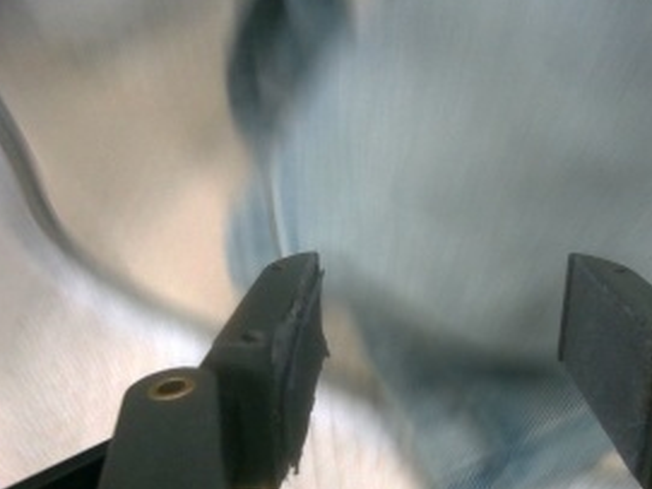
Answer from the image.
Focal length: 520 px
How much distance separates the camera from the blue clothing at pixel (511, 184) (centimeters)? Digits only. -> 16.2
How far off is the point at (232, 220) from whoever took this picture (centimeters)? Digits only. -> 18.7
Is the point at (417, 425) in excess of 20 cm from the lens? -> Nope.
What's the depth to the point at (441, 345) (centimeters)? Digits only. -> 16.0
